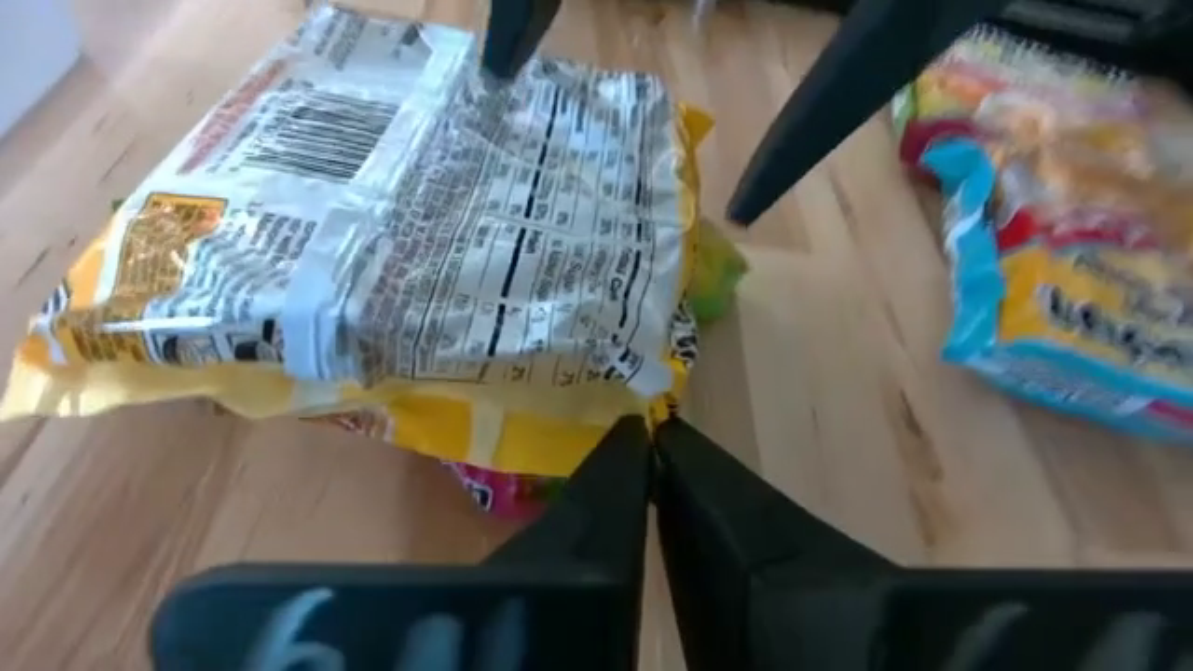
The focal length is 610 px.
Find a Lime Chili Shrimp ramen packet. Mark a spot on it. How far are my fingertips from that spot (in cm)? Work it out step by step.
Where the fingertips would meet: at (656, 446), depth ≈ 11.0 cm
Lime Chili Shrimp ramen packet: at (392, 261), depth ≈ 10.3 cm
Ahead = object depth - fingertip depth = 10.3 - 11.0 = -0.7 cm
Right of the fingertips ≈ -4.6 cm
Down from the fingertips ≈ -3.2 cm
Total distance = sqrt(ahead^2 + right^2 + down^2) = sqrt((-0.7)^2 + (-4.6)^2 + (-3.2)^2) = 5.6 cm
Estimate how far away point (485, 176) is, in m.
0.122
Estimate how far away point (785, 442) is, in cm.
17.2
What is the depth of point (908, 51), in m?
0.090
